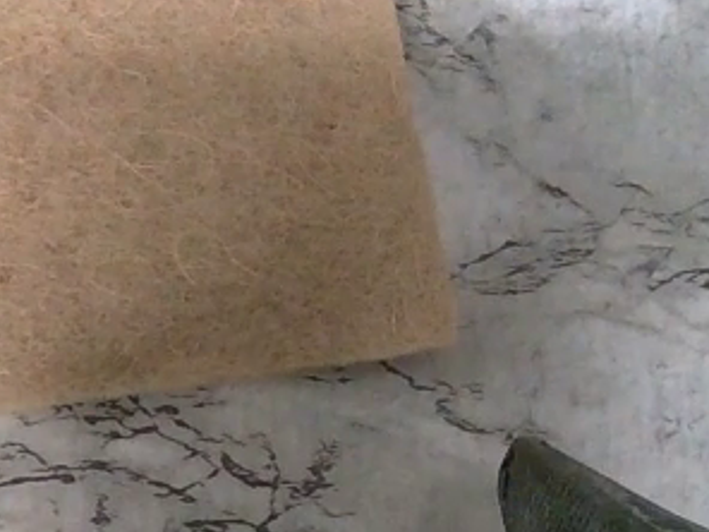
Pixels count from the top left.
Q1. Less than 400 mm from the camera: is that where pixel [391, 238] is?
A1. yes

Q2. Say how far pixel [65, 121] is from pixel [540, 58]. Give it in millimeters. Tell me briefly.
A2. I get 99 mm.

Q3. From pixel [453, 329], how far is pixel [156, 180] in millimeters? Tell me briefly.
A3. Approximately 65 mm.

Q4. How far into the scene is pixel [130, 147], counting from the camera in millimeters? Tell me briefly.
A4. 191 mm, roughly.

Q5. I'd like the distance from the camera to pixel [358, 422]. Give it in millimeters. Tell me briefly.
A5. Looks like 178 mm.

